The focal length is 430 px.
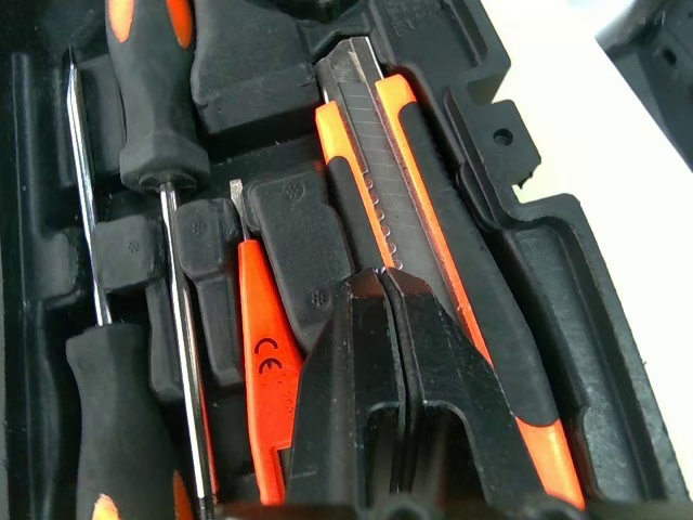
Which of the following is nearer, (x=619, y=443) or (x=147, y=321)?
(x=619, y=443)

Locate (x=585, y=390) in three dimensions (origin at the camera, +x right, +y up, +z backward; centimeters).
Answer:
(5.1, -2.8, -9.1)

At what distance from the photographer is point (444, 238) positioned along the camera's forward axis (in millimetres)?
104

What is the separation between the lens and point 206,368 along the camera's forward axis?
0.11 m

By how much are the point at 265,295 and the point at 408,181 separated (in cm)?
4.6

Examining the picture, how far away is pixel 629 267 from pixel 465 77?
0.07 metres

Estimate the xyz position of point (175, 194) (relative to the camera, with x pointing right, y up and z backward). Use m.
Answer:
(-0.047, 0.018, -0.118)

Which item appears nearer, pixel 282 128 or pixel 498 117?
pixel 498 117

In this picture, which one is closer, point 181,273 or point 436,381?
point 436,381

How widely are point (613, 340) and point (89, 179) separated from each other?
141mm

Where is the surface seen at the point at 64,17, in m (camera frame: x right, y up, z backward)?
(-0.099, 0.085, -0.148)

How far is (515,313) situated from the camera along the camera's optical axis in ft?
0.32

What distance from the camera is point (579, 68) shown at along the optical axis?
0.14 m

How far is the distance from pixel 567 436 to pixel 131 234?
0.381 feet

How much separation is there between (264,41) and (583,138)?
10.2 cm

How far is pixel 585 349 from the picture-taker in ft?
0.30

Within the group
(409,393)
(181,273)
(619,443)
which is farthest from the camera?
(181,273)

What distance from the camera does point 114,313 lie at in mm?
112

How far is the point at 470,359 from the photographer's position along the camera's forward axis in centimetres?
7.0

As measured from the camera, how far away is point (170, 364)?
106mm

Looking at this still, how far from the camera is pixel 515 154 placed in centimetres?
10.2

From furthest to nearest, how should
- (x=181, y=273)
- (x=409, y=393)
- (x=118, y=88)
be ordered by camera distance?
(x=118, y=88) > (x=181, y=273) > (x=409, y=393)

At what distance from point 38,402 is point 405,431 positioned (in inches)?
3.71
